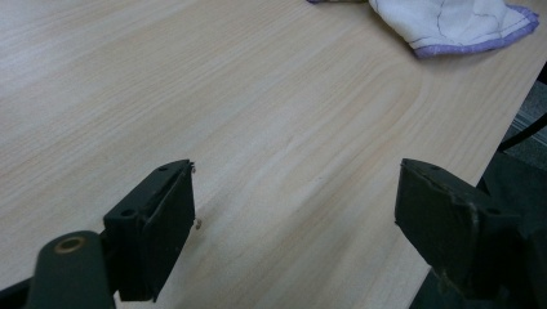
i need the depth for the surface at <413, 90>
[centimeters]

16.3

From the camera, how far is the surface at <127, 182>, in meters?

0.116

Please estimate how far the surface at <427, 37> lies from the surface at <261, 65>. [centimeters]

10.9

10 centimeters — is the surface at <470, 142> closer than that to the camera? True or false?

false

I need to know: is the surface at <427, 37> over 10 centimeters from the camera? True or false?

true

